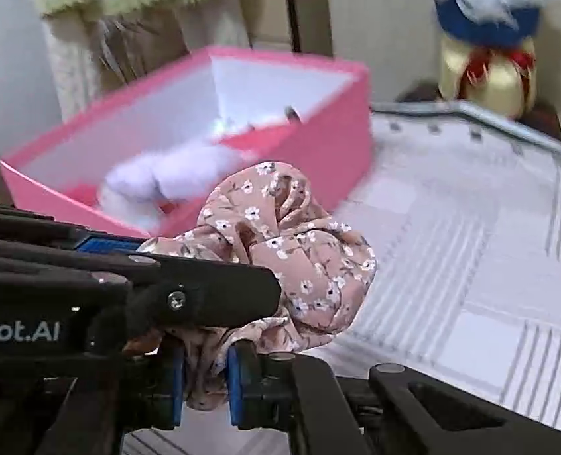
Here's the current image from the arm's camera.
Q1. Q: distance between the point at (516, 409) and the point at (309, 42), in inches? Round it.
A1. about 50in

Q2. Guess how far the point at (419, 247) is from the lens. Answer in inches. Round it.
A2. about 16in

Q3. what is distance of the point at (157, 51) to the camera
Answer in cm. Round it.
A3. about 152cm

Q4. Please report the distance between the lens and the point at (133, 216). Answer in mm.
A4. about 384mm

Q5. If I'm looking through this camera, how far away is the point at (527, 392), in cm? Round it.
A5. about 28cm

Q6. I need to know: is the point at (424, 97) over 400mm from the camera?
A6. yep

